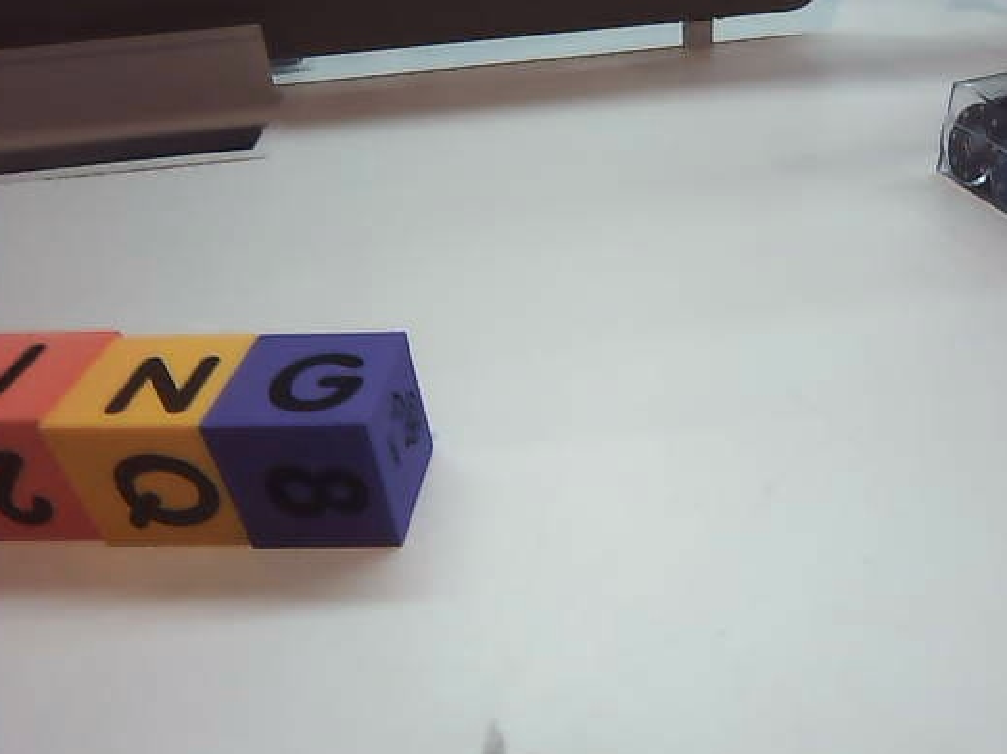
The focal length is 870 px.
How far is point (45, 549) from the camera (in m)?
0.311
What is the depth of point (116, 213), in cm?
53.3
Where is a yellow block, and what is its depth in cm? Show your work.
Position in the image: (123, 436)
Endpoints: (148, 336), (148, 543)
Size in the image = 543 - 336 = 207 px
Physical size: about 7.4 cm
Depth = focal length * physical size / size in the image = 870 * 7.4 / 207 = 31.1 cm
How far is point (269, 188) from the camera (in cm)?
54.7
